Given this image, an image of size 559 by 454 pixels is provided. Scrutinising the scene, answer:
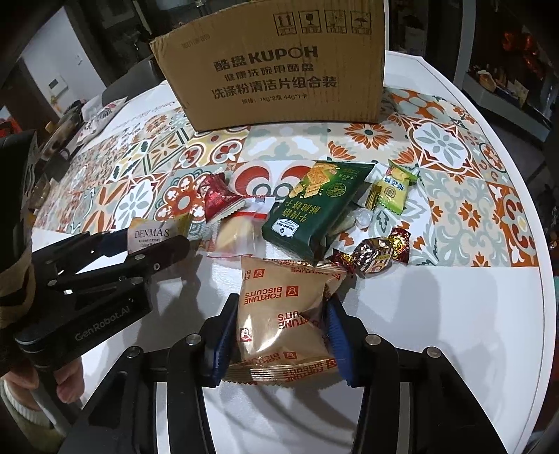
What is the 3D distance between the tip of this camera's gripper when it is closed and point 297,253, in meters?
0.031

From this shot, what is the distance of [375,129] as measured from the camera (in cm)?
20.1

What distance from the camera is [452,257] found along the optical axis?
129mm

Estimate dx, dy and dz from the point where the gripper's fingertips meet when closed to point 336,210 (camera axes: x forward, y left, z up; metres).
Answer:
(0.011, -0.035, 0.057)

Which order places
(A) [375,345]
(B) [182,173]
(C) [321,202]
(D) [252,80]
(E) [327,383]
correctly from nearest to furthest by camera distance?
(A) [375,345] < (E) [327,383] < (C) [321,202] < (D) [252,80] < (B) [182,173]

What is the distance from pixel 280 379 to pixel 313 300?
1.62 inches

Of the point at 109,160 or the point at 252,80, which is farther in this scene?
the point at 109,160

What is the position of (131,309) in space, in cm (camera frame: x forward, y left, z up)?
(7.9, 7.1, -3.2)

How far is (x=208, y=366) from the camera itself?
0.062 m

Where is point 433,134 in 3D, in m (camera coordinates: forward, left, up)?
(0.187, -0.179, 0.127)

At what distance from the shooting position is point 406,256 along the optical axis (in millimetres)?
128

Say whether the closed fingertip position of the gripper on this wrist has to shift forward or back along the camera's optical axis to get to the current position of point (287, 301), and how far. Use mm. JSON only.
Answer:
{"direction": "back", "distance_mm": 39}

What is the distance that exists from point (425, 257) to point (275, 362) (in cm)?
12.7

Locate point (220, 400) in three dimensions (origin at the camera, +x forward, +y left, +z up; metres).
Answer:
(0.117, 0.044, -0.113)

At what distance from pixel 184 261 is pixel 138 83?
0.945m

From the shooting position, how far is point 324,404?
0.107m

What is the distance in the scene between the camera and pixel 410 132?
0.192 m

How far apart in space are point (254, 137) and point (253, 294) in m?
0.192

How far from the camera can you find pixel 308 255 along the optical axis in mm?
135

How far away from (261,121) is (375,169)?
143 millimetres

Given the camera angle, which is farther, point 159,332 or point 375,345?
point 159,332

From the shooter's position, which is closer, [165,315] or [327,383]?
[327,383]

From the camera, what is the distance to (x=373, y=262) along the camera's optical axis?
0.128m

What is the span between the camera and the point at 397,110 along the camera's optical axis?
0.213 m

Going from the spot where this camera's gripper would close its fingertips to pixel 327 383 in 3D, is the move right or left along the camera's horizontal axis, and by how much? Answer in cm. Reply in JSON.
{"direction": "right", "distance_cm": 2.7}

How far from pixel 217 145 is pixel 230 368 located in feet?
0.765

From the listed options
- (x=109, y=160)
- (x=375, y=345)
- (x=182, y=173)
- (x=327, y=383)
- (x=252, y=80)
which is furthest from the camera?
(x=109, y=160)
